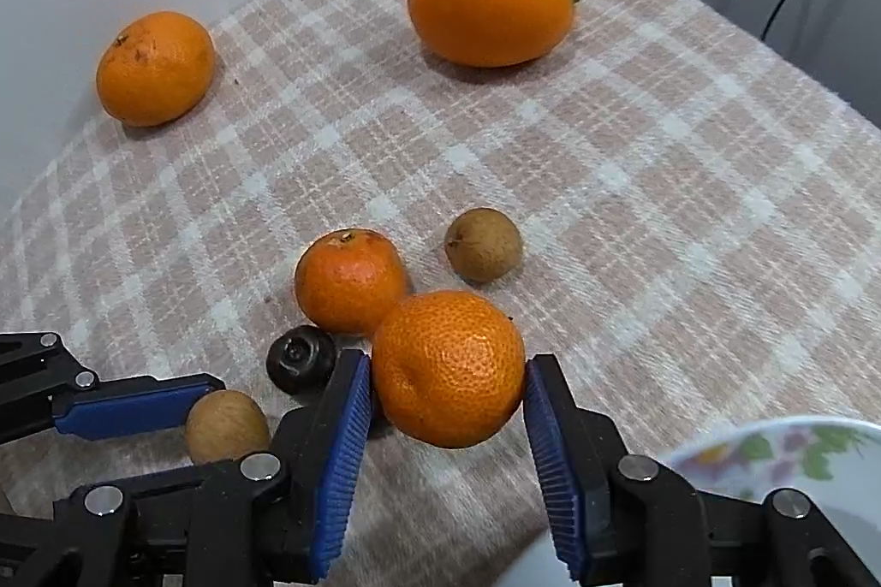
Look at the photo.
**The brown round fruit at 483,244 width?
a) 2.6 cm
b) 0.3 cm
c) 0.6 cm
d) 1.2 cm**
a

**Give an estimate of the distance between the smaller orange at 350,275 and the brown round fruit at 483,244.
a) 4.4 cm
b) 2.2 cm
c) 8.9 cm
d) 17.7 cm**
a

